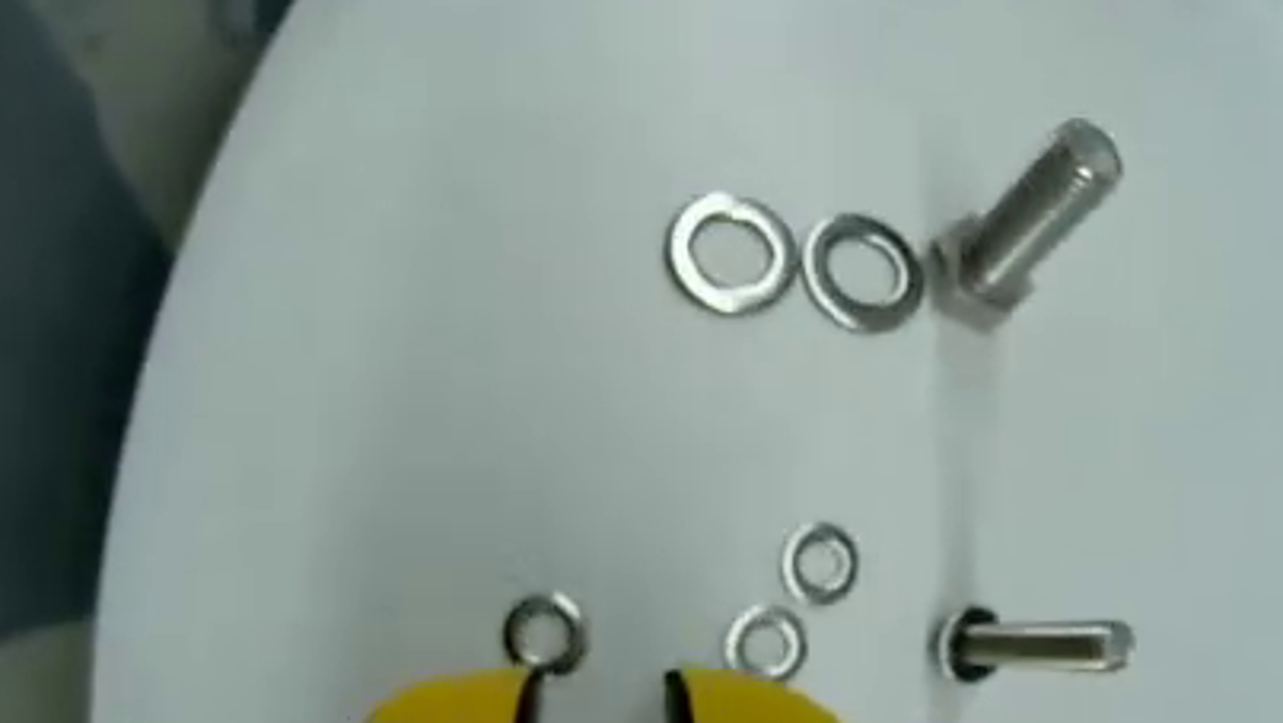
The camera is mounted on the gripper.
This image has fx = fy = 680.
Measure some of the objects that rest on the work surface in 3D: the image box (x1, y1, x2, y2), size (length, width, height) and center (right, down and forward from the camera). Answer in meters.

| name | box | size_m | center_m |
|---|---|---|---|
| silver metal bolt | [936, 608, 1133, 682] | [0.016, 0.013, 0.060] | [0.081, 0.058, 0.116] |
| silver metal bolt | [936, 121, 1124, 325] | [0.027, 0.019, 0.066] | [0.094, -0.033, 0.149] |

